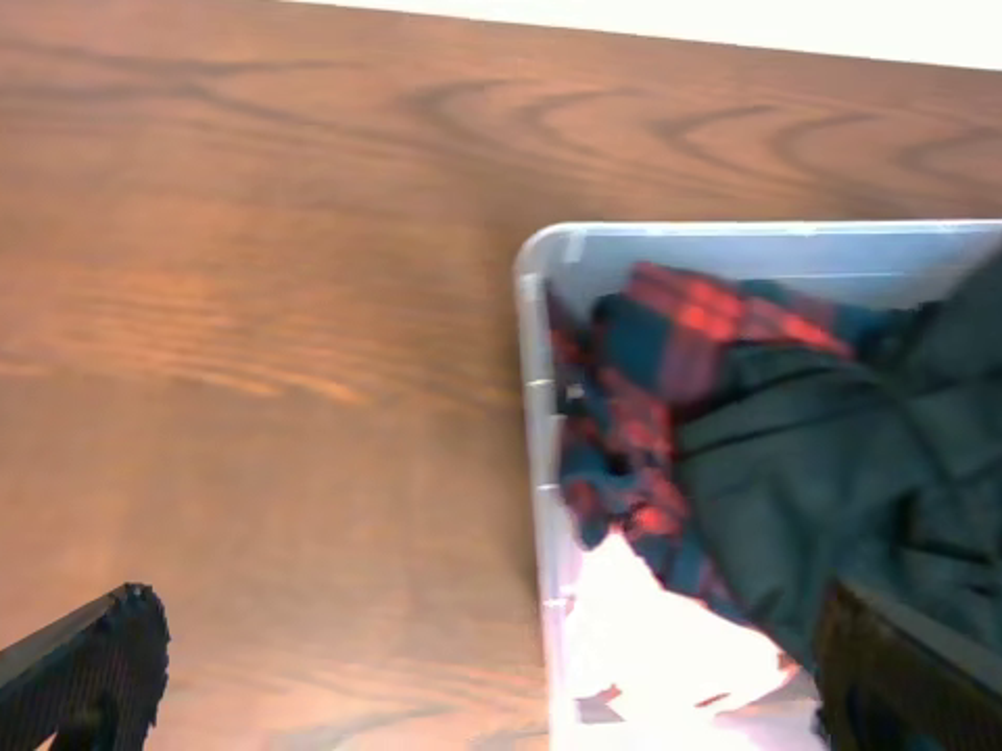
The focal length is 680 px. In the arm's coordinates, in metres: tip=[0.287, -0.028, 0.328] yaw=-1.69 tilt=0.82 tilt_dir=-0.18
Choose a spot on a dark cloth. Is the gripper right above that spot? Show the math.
Dark cloth: pixel (921, 470)
Spot straight below the gripper: (435, 630)
Gap right in the picture ≈ 0.225 m
Gap up in the picture ≈ 0.071 m
Picture right, in the arm's axes = (cos(yaw), sin(yaw)) = (cos(-1.69), sin(-1.69)) = (-0.119, -0.993)
Picture up, in the arm's axes = (-sin(yaw), cos(yaw)) = (0.993, -0.119)
Move = gap right * picture right + gap up * picture up = 0.225 * (-0.119, -0.993) + 0.071 * (0.993, -0.119) = (0.044, -0.232) m
Goal = tip + move = (0.287, -0.028) + (0.044, -0.232) = (0.331, -0.260) m
Length of the move = sqrt(0.044^2 + (-0.232)^2) = 0.236 m
Lined up (within 0.02 m)? 0.236 >= 0.02, so no
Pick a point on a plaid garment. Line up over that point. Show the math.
Plaid garment: pixel (633, 361)
Spot straight below the gripper: (435, 630)
Gap right in the picture ≈ 0.095 m
Gap up in the picture ≈ 0.129 m
Picture right, in the arm's axes = (cos(yaw), sin(yaw)) = (cos(-1.69), sin(-1.69)) = (-0.119, -0.993)
Picture up, in the arm's axes = (-sin(yaw), cos(yaw)) = (0.993, -0.119)
Move = gap right * picture right + gap up * picture up = 0.095 * (-0.119, -0.993) + 0.129 * (0.993, -0.119) = (0.117, -0.110) m
Goal = tip + move = (0.287, -0.028) + (0.117, -0.110) = (0.404, -0.138) m
Length of the move = sqrt(0.117^2 + (-0.110)^2) = 0.161 m
Lined up already (within 0.02 m)? 0.161 >= 0.02, so no
